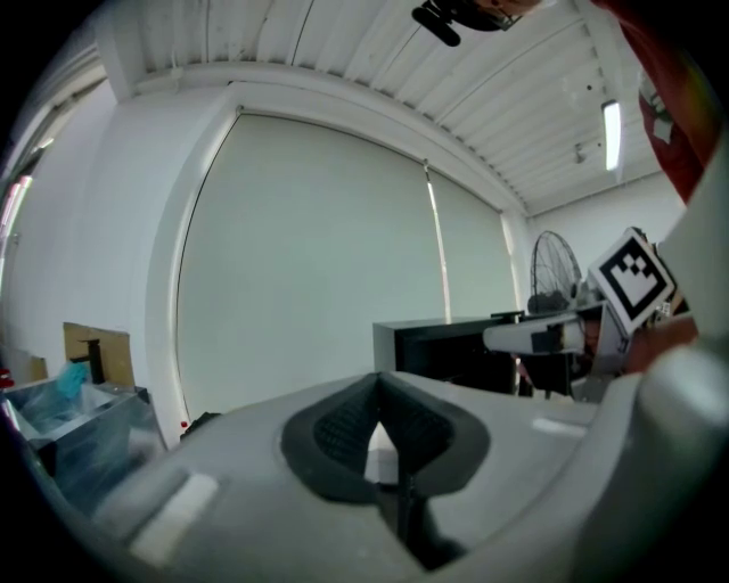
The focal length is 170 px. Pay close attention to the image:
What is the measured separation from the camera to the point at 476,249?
1.73 meters

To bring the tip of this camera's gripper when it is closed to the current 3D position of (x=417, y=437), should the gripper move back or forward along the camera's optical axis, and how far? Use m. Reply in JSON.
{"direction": "back", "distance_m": 0.048}

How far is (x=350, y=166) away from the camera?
3.760 feet

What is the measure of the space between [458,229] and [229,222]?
6.273ft

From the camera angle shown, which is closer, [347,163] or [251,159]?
[251,159]

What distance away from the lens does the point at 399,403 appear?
0.08 meters

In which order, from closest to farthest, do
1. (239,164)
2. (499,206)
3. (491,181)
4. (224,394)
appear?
(224,394) → (239,164) → (491,181) → (499,206)

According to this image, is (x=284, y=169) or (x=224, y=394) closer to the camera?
(x=224, y=394)

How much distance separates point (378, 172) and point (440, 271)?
3.193 feet

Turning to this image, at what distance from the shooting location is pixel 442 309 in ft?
4.33

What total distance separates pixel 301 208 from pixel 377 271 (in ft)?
2.02

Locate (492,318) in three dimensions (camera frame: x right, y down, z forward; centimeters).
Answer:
(37.2, 9.7, 45.7)

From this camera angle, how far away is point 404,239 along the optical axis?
125.6cm

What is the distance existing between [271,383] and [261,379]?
5.5 cm

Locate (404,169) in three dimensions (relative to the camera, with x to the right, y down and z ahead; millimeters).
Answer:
(318, -1116, 1423)

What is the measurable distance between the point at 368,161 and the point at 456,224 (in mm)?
1061

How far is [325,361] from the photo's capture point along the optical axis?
0.88m

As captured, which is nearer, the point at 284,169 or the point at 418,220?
the point at 284,169

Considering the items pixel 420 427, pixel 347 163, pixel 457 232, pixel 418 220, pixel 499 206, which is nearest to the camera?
pixel 420 427

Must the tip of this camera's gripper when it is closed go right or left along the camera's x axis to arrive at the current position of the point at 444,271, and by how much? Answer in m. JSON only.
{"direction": "right", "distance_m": 0.625}

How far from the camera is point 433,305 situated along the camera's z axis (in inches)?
50.28

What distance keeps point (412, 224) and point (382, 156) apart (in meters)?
0.71

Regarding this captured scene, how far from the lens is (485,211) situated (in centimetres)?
210.6

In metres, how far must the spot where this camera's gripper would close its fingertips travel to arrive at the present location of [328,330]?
0.86

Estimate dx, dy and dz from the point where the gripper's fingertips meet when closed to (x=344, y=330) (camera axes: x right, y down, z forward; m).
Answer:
(-0.160, 0.199, 0.842)

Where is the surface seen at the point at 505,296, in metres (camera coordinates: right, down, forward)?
(1.763, 0.133, 1.924)

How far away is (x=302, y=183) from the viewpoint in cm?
96.3
